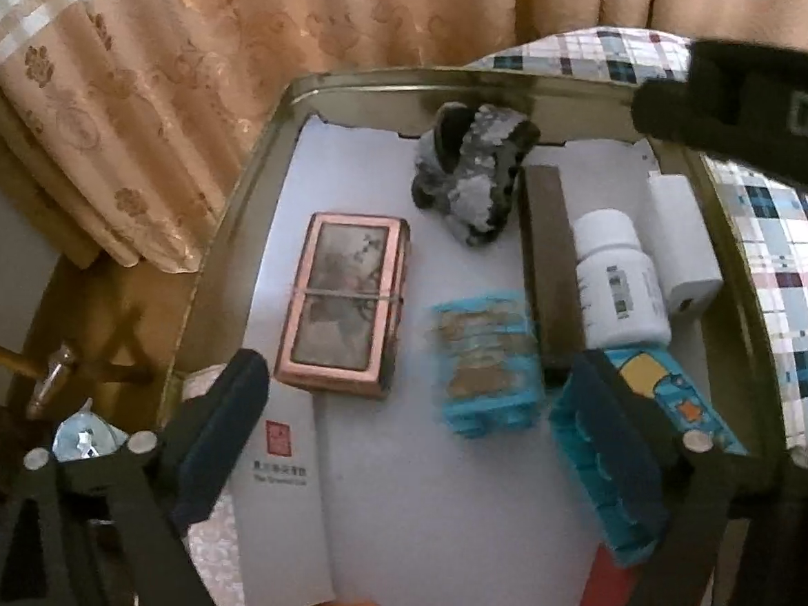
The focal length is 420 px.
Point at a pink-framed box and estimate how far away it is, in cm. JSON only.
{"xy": [345, 304], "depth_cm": 15.2}
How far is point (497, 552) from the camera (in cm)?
11.4
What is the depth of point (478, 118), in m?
0.19
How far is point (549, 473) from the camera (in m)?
0.13
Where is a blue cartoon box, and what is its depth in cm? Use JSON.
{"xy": [638, 452], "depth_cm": 6.6}
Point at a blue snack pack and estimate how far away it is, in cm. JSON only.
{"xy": [487, 362], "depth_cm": 12.3}
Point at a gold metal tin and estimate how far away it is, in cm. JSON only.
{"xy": [238, 211], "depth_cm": 15.9}
